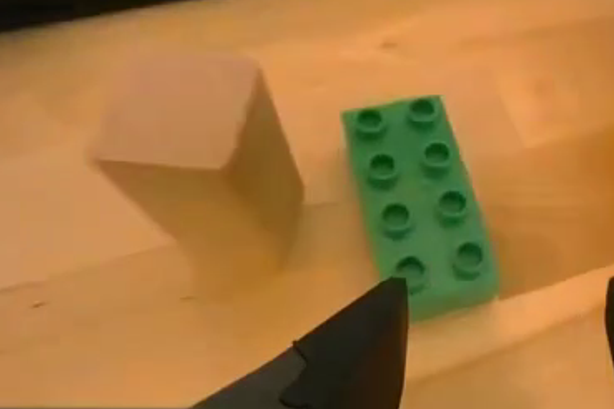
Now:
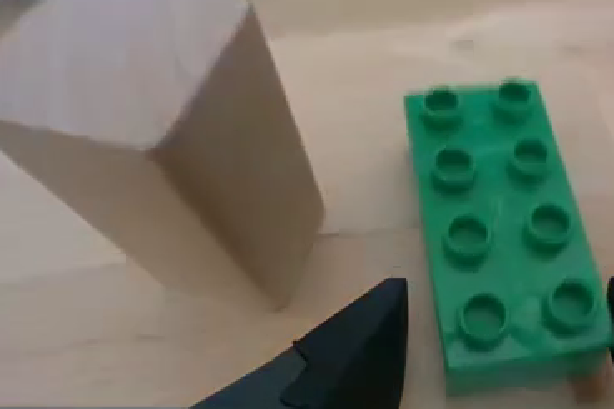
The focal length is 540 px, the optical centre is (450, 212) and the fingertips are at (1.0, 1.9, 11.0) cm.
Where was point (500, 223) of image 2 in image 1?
[417, 206]
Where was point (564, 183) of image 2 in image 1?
[462, 172]
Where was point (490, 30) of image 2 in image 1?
[407, 32]
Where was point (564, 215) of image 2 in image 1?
[462, 197]
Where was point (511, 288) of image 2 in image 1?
[427, 251]
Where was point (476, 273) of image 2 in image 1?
[403, 243]
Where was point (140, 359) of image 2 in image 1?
[186, 316]
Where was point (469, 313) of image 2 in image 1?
[400, 270]
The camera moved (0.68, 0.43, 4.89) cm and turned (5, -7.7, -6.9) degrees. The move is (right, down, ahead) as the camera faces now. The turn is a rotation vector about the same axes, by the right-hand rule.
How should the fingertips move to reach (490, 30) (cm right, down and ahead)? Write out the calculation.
In image 1: (407, 32)
Lens distortion: small
Without the rotation = (407, 32) rotated by (-5, 7.7, 6.9) degrees = (498, 83)
Parallax in y = 83 - 30 = 53 px
Pixels from centre = 83 - 212 = -129 px
Depth = (focal length * move down - pixels from centre * move ahead) / parallax = (540 * 0.43 - (-129) * 4.89) / 53 = (232.2 - (-630.81)) / 53 = 863.01 / 53 = 16.3 cm
Right of the camera = (x - centre x) * depth / focal length = (490 - 450) * 16.3 / 540 = 1.2 cm
Down from the camera = (y - centre y) * depth / focal length = (30 - 212) * 16.3 / 540 = -5.5 cm
From the fingertips = (right, down, depth) - fingertips = (1.2, -5.5, 16.3) - (1.0, 1.9, 11.0) = (0.2, -7.4, 5.3) cm
Would closing now pinch that exact spot? no
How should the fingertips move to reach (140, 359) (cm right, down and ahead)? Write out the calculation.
In image 1: (186, 316)
Lens distortion: small
Without the rotation = (186, 316) rotated by (-5, 7.7, 6.9) degrees = (254, 331)
Parallax in x = 254 - 140 = 114 px
Pixels from centre = 254 - 450 = -196 px
Depth = (focal length * move right - pixels from centre * move ahead) / parallax = (540 * 0.68 - (-196) * 4.89) / 114 = (367.2 - (-958.44)) / 114 = 1325.64 / 114 = 11.6 cm
Right of the camera = (x - centre x) * depth / focal length = (140 - 450) * 11.6 / 540 = -6.7 cm
Down from the camera = (y - centre y) * depth / focal length = (359 - 212) * 11.6 / 540 = 3.2 cm
From the fingertips = (right, down, depth) - fingertips = (-6.7, 3.2, 11.6) - (1.0, 1.9, 11.0) = (-7.7, 1.3, 0.6) cm
Would closing now pinch that exact spot? no
